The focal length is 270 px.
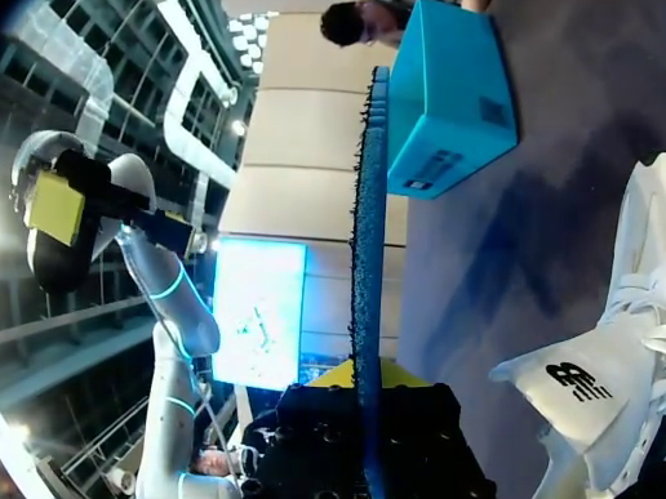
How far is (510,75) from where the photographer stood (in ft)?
0.924

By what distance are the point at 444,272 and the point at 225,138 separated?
7.063 m

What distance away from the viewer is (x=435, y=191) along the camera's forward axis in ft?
1.834

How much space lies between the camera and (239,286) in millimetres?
1769

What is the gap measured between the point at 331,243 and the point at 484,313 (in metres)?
1.577

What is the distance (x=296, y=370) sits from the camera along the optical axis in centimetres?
172.0

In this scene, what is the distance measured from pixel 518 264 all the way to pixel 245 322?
5.729 feet

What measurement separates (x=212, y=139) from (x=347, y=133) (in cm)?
523.5

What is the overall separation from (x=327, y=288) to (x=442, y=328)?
1448 mm

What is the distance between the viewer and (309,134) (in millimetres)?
2158

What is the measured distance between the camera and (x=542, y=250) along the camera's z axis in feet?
0.792

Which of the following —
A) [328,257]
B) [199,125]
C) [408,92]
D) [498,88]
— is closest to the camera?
[498,88]

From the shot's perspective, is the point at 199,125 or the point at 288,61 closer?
the point at 288,61

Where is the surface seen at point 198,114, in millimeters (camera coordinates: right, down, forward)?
(-3188, -3083, 5145)

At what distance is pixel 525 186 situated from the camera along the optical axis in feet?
0.905

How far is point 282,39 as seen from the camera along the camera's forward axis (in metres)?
1.848

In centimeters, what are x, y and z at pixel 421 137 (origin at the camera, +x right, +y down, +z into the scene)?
(11.8, -15.7, 33.9)

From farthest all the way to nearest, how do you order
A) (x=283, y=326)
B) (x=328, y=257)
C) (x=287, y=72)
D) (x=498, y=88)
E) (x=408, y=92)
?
1. (x=287, y=72)
2. (x=328, y=257)
3. (x=283, y=326)
4. (x=408, y=92)
5. (x=498, y=88)

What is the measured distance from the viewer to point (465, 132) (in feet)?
0.980

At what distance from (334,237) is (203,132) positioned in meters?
5.532

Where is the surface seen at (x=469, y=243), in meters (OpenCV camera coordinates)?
(0.237, -0.013, 0.434)

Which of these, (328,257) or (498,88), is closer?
(498,88)
